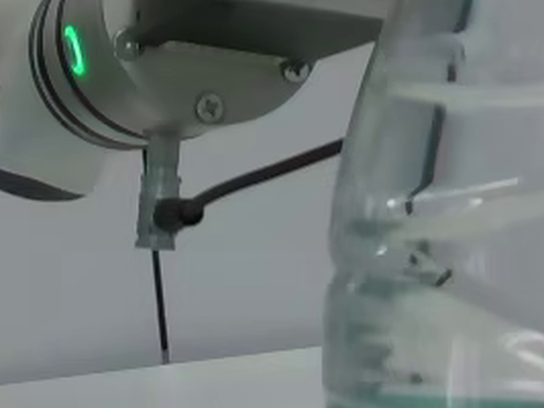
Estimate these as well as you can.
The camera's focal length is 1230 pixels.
Prompt: What's the depth to pixel (153, 376)? (in cm)
Response: 73.8

Prompt: I need to know: is pixel (86, 355) over 30 centimeters from the camera? (yes/no)
Response: yes

Prompt: If I'm looking through this camera, how far away is pixel (294, 207)? (in cm)
Response: 77.5

Prompt: Less than 90 centimeters from the camera: is that where pixel (90, 402) is? (yes/no)
Response: yes

Prompt: Work out how far pixel (231, 223) is from the camera's viewpoint. (in cm)
Response: 77.0

Prompt: What is the Euclidean distance between pixel (90, 402) and pixel (78, 364)? (in cm)
Response: 7.0

Prompt: How much is the distance from pixel (153, 376) to pixel (231, 223)? (in cm)
Response: 10.7

